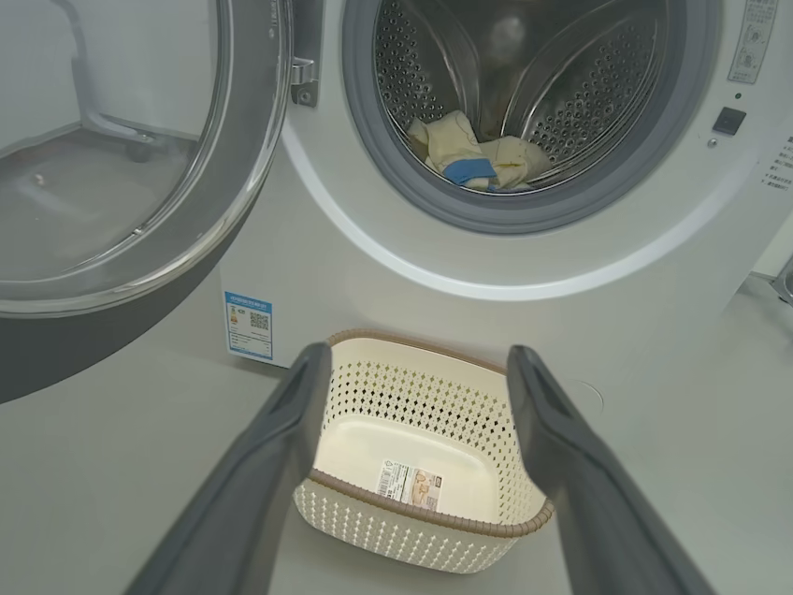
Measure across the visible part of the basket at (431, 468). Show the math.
True span ≈ 23.9 cm
Edges: (409, 562), (458, 354)
Span in the image = sqrt((458 - 409)^2 + (562 - 354)^2) = 214 px
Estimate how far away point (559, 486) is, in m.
0.080
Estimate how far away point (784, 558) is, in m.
0.586
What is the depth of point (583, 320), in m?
0.532
